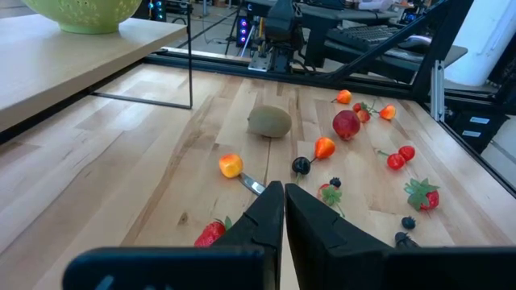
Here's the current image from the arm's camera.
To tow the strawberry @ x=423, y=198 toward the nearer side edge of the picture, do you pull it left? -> no
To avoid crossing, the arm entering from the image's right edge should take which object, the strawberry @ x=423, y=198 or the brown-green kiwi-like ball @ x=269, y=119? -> the strawberry
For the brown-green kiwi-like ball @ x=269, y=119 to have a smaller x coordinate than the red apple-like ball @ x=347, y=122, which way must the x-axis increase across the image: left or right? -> right
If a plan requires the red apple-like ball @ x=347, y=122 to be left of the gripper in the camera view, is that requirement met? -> no
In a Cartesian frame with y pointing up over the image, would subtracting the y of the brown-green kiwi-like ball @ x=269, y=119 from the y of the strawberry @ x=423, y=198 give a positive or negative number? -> negative
